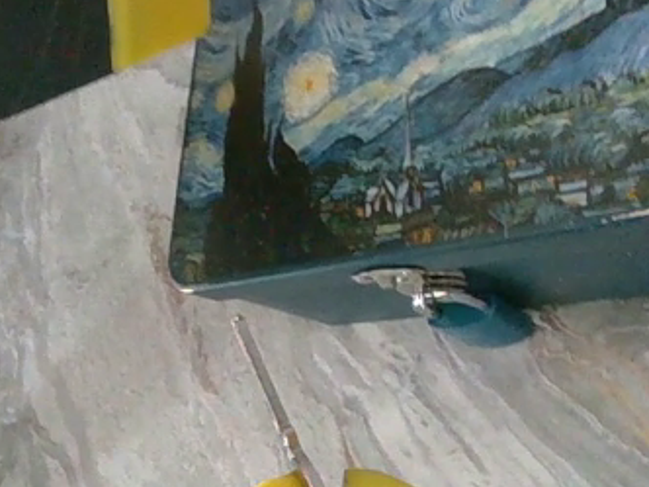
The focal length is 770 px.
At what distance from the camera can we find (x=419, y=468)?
262 mm

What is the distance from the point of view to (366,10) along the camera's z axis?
22.9cm

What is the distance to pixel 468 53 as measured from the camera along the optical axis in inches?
7.83

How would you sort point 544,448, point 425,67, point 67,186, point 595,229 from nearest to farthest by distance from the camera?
point 595,229, point 425,67, point 544,448, point 67,186

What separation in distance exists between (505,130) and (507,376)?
97mm

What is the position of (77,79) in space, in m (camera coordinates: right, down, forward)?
(-0.058, -0.039, 0.178)

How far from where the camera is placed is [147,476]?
14.00 inches

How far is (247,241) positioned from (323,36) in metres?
0.069

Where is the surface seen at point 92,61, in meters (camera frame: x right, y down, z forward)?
(-0.055, -0.043, 0.179)

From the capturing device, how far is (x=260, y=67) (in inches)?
10.08

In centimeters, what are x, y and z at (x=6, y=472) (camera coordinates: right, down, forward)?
(-18.3, 13.2, 43.8)

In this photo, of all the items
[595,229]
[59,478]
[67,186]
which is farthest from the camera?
[67,186]

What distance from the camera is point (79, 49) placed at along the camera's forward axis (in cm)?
17.7

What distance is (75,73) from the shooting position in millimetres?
178

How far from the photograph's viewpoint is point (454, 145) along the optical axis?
0.637ft

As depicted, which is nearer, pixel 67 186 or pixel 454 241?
pixel 454 241

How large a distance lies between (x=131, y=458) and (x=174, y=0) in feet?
0.801

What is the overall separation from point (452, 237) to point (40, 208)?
1.248 feet

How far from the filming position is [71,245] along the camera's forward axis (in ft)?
1.504

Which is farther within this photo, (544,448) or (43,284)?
(43,284)

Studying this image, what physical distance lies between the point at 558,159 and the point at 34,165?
1.416 ft

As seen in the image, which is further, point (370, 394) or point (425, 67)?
point (370, 394)

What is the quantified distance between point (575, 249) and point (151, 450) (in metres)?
0.247
